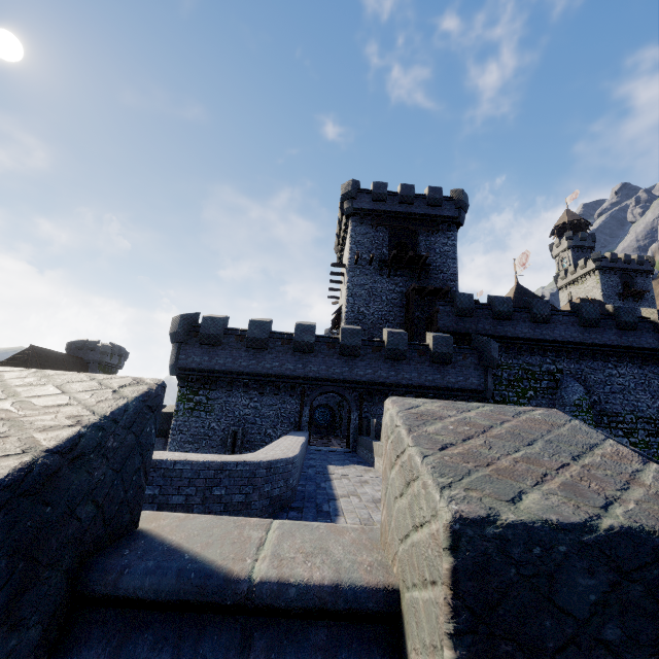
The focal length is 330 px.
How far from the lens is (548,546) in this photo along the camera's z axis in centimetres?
119

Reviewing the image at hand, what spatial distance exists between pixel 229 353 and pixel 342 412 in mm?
20740

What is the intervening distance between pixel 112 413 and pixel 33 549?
664mm

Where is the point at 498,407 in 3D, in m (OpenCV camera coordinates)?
(1.27, 0.58, 2.46)

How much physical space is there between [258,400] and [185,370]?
16.4 ft

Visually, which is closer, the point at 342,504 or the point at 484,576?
the point at 484,576

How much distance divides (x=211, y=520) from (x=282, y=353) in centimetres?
1905

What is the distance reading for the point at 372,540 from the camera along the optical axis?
2305 mm

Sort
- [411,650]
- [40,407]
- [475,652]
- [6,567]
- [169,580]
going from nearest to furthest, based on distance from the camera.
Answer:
[475,652] → [6,567] → [411,650] → [169,580] → [40,407]

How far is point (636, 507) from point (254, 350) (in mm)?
20915

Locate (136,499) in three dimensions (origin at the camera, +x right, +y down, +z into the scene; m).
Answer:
(-1.26, 1.11, 2.15)

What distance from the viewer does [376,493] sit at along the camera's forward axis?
29.3ft

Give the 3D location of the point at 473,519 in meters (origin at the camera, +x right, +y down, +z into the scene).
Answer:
(0.53, 0.71, 1.23)

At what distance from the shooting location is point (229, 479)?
576cm

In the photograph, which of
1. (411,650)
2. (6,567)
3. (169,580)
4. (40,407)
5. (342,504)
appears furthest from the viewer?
(342,504)

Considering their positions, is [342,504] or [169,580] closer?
[169,580]

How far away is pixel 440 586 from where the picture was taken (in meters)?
1.21

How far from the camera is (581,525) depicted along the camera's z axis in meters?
1.24

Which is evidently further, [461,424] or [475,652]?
[461,424]

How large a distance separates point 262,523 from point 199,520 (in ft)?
1.52

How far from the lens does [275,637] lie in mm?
1618

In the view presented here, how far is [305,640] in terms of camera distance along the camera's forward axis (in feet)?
5.31

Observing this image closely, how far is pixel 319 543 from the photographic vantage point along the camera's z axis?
85.6 inches
